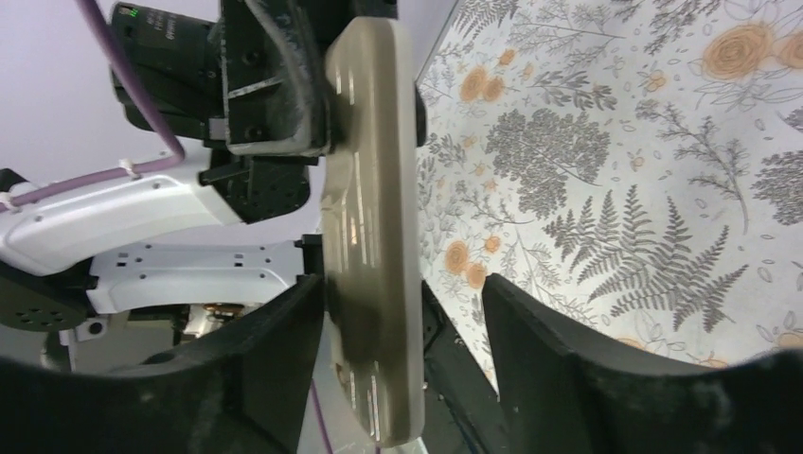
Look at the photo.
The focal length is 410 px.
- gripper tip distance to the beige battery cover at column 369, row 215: 4 centimetres
